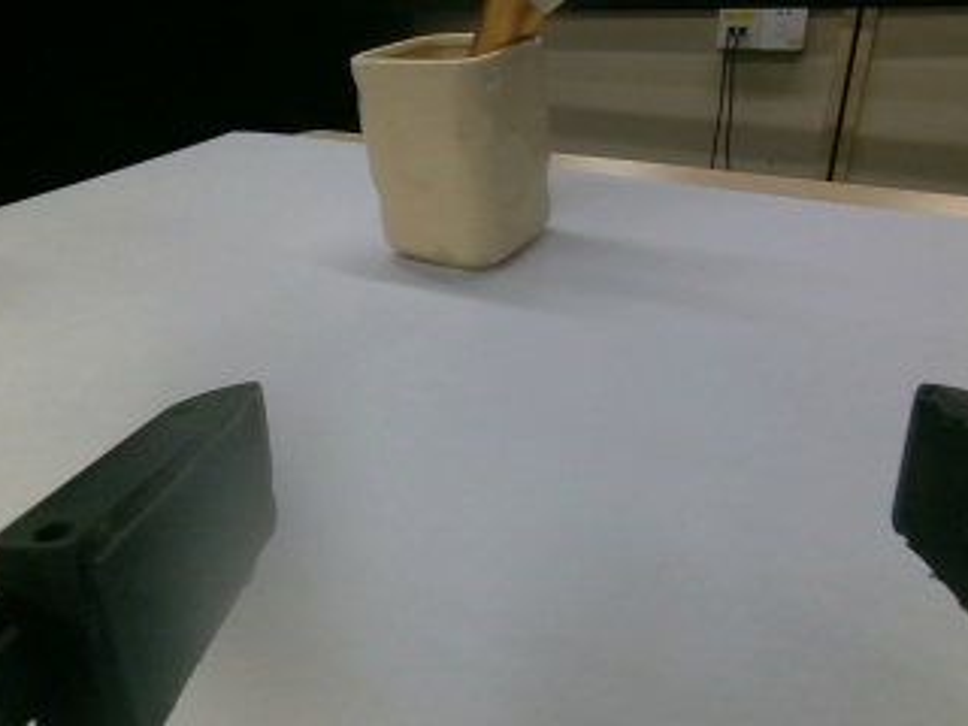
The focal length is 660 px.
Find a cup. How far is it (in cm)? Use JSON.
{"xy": [449, 104], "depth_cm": 30.7}
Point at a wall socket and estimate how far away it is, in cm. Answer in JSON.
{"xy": [784, 34], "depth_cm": 130.1}
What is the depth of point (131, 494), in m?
0.06
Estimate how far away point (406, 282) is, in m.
0.36
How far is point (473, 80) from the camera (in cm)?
30.2
